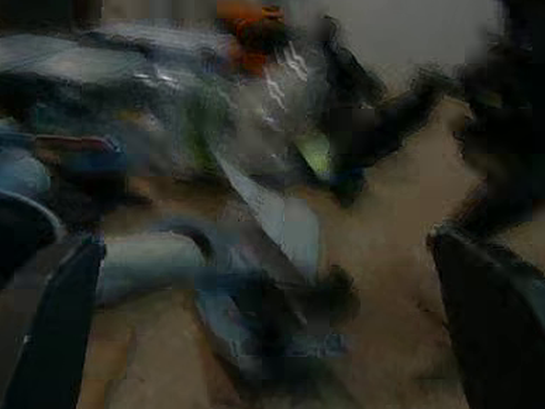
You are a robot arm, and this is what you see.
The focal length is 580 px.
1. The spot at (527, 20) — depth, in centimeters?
26.3 cm
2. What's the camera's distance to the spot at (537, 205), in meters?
0.285 m
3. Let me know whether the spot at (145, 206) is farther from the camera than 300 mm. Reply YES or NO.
YES
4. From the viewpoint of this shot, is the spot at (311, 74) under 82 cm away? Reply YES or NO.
YES
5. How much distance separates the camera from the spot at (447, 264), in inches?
4.3 in
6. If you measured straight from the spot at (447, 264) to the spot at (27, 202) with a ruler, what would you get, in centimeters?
26.3 cm
